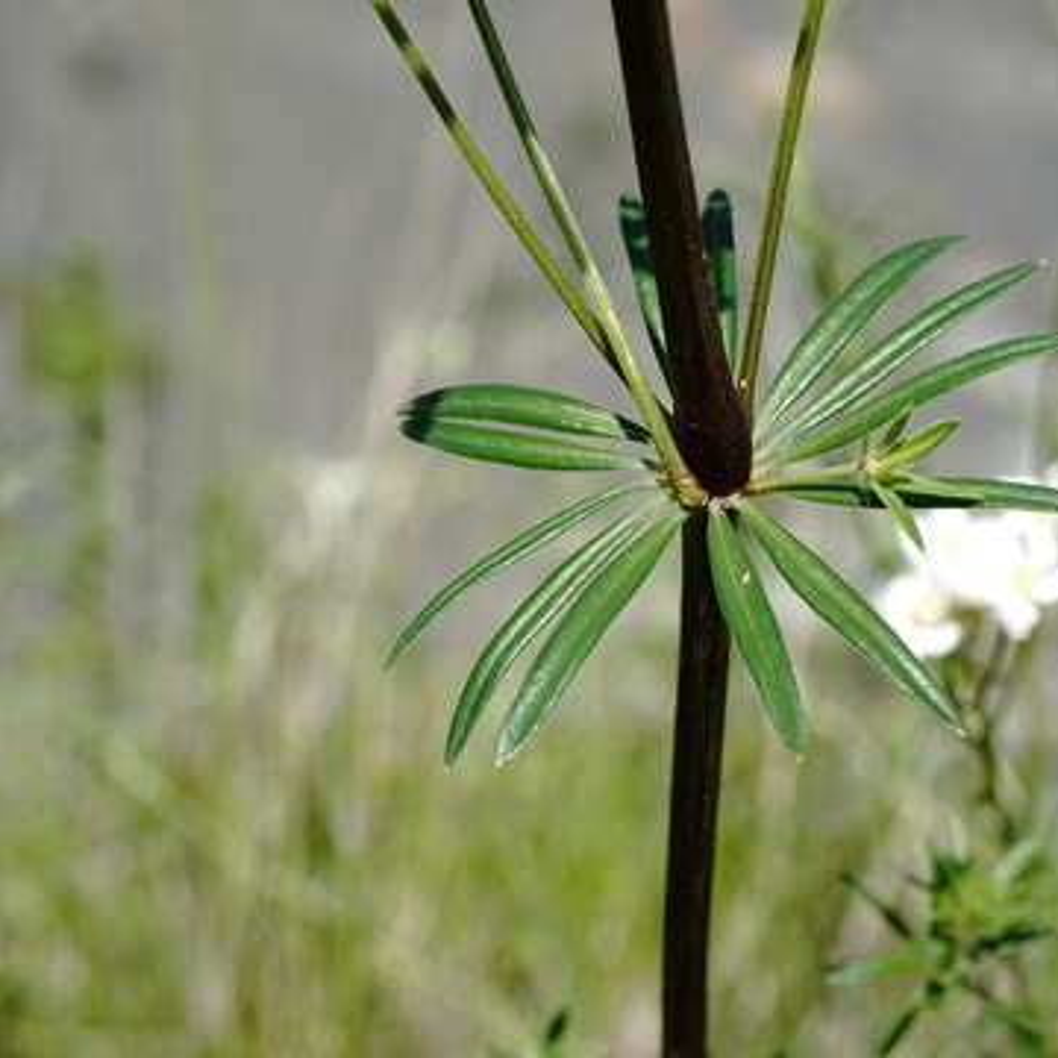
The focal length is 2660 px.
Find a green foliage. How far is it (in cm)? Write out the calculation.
Location: (756, 630)
Edges: (715, 512), (800, 750)
Size in pixels = sqrt((800 - 715)^2 + (750 - 512)^2) = 253 px
Actual size: about 2.1 cm
Depth = focal length * actual size / size in pixels = 2660 * 2.1 / 253 = 22.1 cm
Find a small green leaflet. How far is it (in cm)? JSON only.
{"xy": [956, 495], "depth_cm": 22.4}
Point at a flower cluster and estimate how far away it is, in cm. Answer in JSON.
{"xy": [977, 577], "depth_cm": 29.7}
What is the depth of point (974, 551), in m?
0.30
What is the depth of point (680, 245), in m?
0.21
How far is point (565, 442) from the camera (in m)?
0.23
